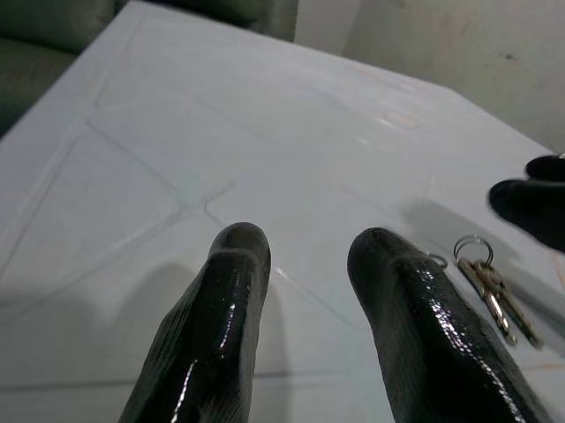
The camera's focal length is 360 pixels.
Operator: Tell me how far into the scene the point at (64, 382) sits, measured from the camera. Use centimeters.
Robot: 10.1 centimeters
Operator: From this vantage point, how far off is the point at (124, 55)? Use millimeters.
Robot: 376 millimeters
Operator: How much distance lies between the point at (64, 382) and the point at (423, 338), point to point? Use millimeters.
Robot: 99 millimeters
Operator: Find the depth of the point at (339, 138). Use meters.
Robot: 0.356 meters
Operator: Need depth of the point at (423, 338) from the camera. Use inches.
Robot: 2.4 inches
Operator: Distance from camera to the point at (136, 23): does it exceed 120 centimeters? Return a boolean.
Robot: false
